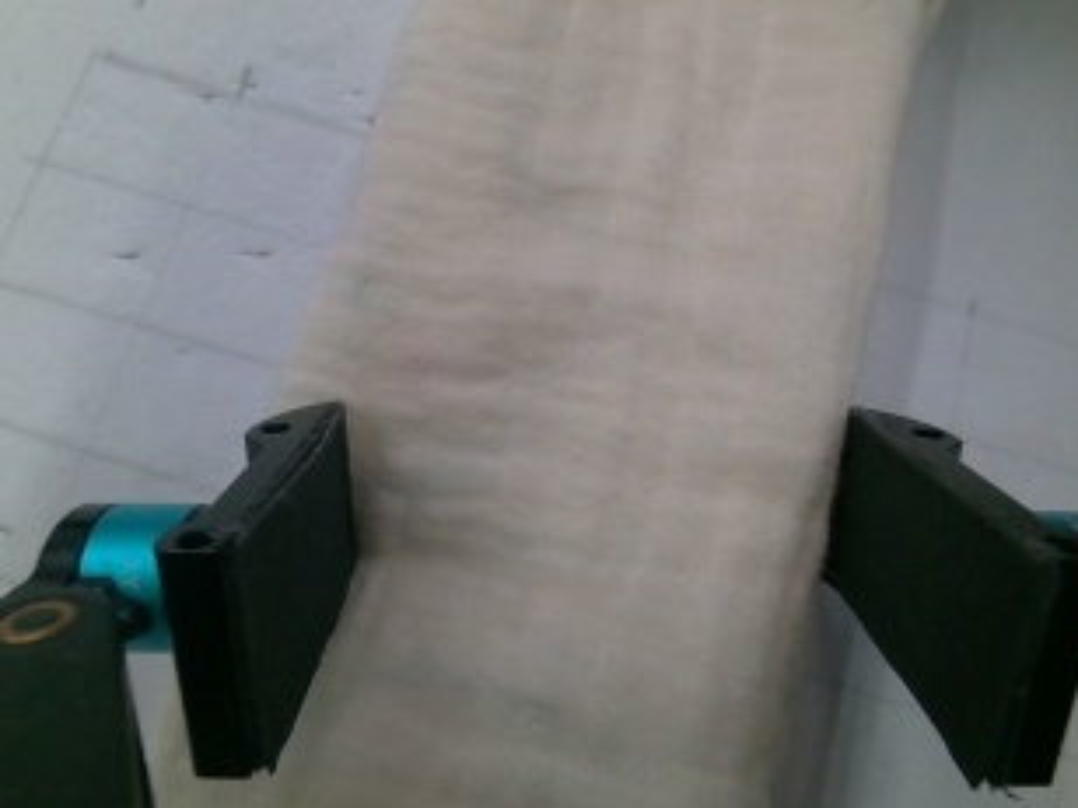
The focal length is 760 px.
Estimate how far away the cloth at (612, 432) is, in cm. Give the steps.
Actual size ≈ 6.6 cm
Endpoints: (294, 366), (832, 478)
Size in the image = √((832 − 294)² + (478 − 366)²) = 550 px
Distance from the camera = focal length × actual size ÷ size in the image = 760 × 6.6 ÷ 550 = 9.1 cm
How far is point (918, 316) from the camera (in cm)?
11.7
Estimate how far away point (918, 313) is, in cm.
11.7
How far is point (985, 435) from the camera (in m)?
0.114
